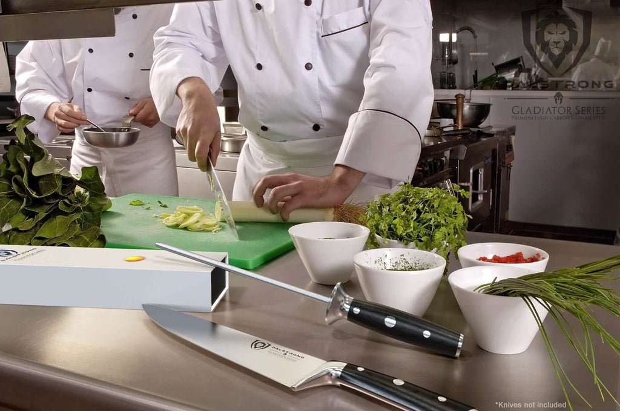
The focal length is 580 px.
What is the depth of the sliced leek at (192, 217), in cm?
118.7
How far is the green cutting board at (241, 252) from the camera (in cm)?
110.8
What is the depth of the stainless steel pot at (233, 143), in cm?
260.7
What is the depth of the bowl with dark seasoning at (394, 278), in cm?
69.0
